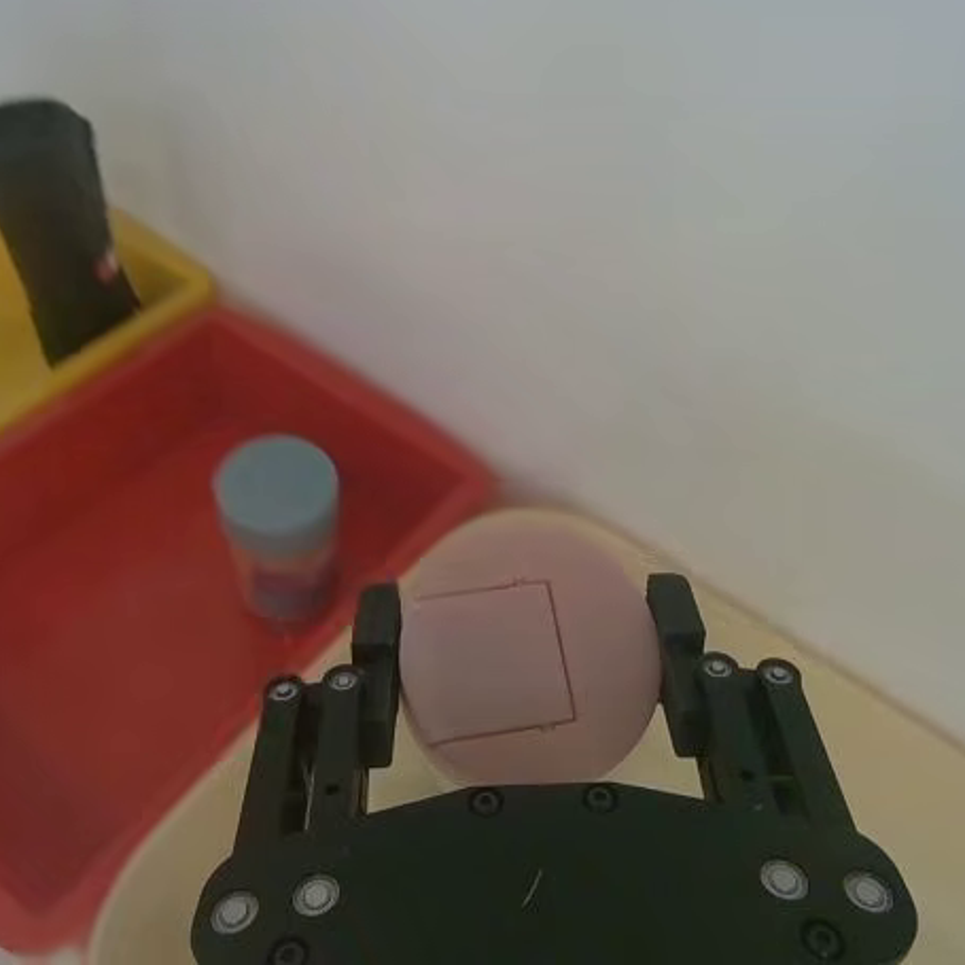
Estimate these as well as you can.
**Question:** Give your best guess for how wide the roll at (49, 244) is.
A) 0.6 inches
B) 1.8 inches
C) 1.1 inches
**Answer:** B)

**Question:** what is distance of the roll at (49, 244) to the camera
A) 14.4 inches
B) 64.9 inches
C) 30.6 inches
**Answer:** A)

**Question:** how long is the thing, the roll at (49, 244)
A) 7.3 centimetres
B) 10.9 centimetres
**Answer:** B)

